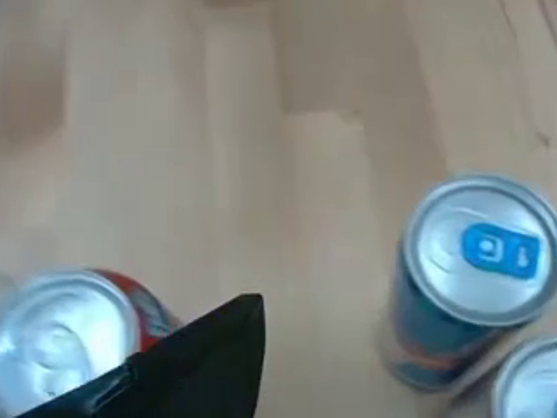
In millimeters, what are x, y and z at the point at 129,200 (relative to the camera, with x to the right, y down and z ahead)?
(-87, -5, 345)

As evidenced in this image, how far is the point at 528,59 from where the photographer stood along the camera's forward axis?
36.2 centimetres

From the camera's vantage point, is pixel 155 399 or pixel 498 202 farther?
pixel 498 202

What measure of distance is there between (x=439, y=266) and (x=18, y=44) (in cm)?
35.3

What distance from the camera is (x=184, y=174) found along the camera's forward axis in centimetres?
34.8

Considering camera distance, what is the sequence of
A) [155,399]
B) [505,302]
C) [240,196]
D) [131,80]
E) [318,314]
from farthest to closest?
1. [131,80]
2. [240,196]
3. [318,314]
4. [505,302]
5. [155,399]

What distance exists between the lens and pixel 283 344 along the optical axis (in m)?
0.30

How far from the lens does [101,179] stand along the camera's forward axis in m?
0.35

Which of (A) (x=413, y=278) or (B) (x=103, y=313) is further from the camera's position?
(B) (x=103, y=313)

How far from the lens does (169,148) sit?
0.36 meters

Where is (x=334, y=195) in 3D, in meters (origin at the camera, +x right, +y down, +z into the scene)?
(0.034, -0.008, 0.333)

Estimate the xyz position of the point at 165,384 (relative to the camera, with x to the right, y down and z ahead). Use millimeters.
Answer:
(-14, 22, 71)

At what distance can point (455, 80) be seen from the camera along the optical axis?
36.0 cm

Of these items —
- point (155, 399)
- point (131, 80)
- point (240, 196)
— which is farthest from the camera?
point (131, 80)

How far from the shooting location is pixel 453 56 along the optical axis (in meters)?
0.37

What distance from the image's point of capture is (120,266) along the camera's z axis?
12.86 inches

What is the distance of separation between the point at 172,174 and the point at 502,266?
9.03 inches

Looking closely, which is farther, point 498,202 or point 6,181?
point 6,181

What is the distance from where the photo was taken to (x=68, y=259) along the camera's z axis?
0.33 metres

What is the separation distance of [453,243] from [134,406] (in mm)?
126

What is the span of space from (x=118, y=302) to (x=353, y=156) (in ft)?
0.63

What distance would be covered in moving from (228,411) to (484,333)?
109mm

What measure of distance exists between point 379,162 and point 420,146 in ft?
0.09
